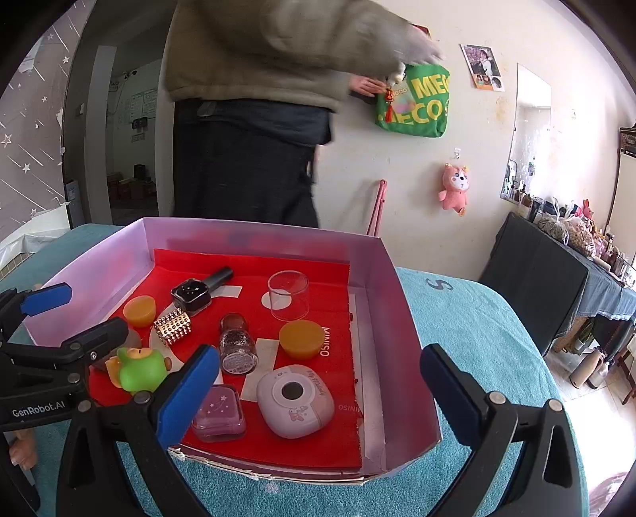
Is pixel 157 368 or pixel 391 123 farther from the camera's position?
pixel 391 123

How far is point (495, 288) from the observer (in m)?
1.079

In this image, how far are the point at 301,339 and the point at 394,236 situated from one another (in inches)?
44.25

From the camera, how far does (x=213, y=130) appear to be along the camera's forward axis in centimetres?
33.1

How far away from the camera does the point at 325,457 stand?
11.9cm

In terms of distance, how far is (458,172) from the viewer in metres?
0.929

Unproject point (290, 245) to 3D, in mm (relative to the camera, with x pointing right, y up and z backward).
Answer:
(-31, 34, -266)

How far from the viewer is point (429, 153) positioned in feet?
3.180

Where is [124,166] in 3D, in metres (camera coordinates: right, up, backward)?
(-3.672, 2.067, -3.154)

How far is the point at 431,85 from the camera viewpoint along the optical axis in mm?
676

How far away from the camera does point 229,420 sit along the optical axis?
0.391 feet

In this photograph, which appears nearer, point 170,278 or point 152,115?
point 170,278

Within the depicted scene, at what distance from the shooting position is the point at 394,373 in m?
0.150

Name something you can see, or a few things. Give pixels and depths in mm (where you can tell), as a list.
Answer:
- glitter bottle (237,344): 164 mm
- green jacket (254,48)
- clear cup (288,294)
- pink case (219,414): 120 mm

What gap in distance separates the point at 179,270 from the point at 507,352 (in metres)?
0.407

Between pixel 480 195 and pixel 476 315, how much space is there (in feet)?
3.618

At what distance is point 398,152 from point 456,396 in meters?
1.156

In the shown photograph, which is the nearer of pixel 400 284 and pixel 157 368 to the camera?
pixel 157 368
